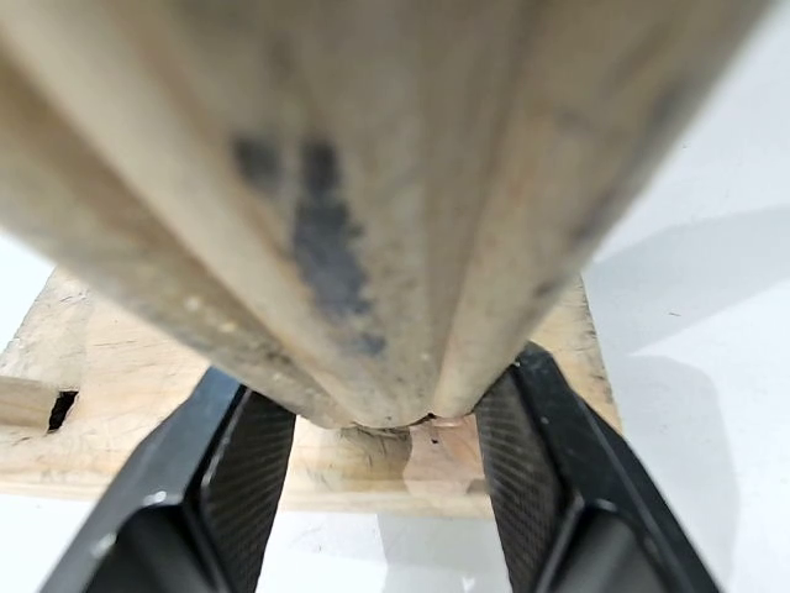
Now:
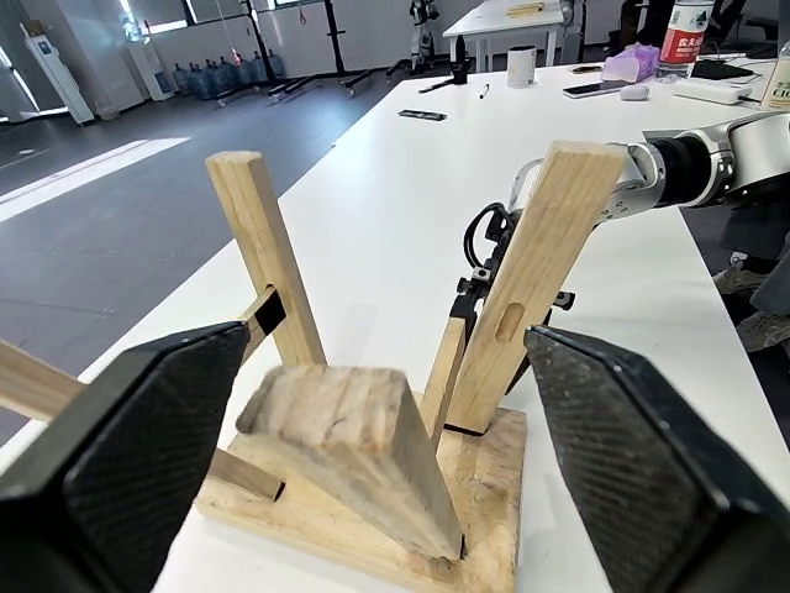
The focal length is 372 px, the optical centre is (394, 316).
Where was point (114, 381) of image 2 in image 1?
on the gripper
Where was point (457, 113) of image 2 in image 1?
out of view
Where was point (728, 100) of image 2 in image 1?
out of view
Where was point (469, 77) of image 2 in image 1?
out of view
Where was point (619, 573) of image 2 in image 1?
on the gripper
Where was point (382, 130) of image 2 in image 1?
out of view
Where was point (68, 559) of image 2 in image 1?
on the gripper
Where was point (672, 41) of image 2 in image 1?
out of view
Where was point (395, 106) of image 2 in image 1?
out of view
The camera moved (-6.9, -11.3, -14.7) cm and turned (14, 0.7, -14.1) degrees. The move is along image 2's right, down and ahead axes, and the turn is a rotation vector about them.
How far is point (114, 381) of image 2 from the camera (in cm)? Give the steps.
Same point in image 1: it moves with the camera, so can't triangulate
Depth by eye ≈ 6.2 cm
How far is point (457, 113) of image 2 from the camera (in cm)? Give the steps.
Same point in image 1: out of view, so can't triangulate
Depth by eye ≈ 101.9 cm
